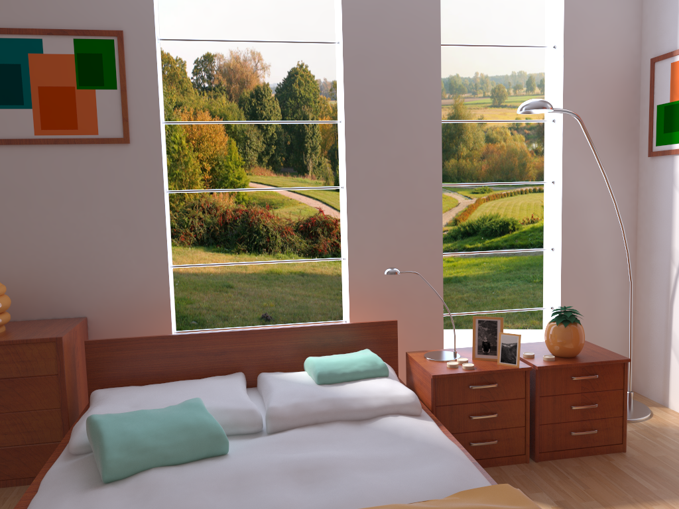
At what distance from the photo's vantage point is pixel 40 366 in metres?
2.42

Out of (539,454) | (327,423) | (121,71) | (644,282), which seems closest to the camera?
(327,423)

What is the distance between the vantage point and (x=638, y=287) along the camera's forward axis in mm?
3310

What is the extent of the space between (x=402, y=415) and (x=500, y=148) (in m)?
3.33

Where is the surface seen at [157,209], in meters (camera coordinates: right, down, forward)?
(-0.88, -0.22, 2.83)

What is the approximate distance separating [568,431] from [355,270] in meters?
1.24

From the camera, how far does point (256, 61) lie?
487 cm

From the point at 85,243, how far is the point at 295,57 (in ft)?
9.15

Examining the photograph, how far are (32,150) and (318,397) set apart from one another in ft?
5.72

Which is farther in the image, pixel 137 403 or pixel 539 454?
pixel 539 454

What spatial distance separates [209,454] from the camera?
1955mm

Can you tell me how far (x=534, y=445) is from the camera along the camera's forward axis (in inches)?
100.0

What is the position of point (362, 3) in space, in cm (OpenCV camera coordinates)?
(11, -124, 291)

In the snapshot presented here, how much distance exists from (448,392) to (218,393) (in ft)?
3.10

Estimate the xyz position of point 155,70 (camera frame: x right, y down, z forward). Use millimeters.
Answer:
(-868, -868, 2774)

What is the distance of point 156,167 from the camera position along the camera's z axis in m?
2.81

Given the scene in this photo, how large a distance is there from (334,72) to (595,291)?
112 inches

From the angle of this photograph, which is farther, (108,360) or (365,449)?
(108,360)

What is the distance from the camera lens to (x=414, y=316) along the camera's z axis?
10.2 feet

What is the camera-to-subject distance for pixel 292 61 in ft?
16.1

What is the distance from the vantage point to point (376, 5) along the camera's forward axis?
2.93 metres

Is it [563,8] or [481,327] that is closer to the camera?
[481,327]

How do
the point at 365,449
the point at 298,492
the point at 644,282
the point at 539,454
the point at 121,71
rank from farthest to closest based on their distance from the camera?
the point at 644,282 → the point at 121,71 → the point at 539,454 → the point at 365,449 → the point at 298,492
